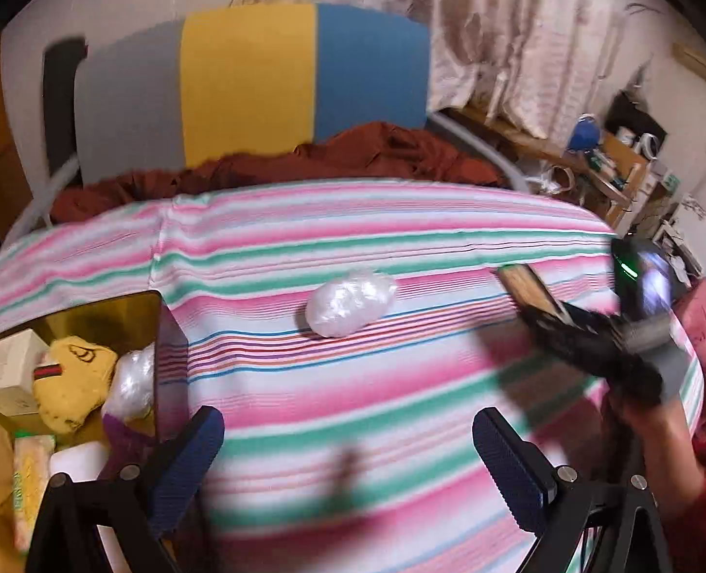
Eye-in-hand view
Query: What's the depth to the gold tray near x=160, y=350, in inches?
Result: 5.5 inches.
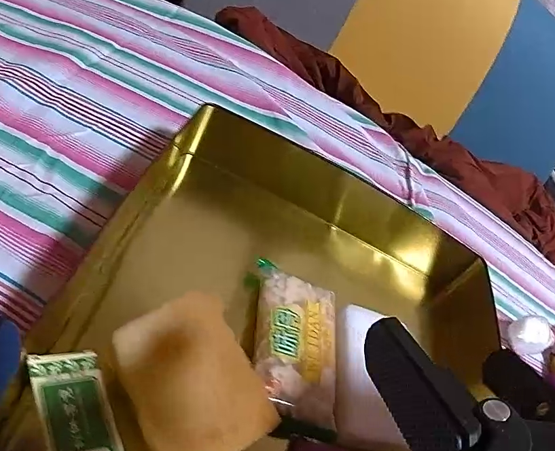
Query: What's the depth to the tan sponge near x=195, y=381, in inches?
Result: 6.3 inches.
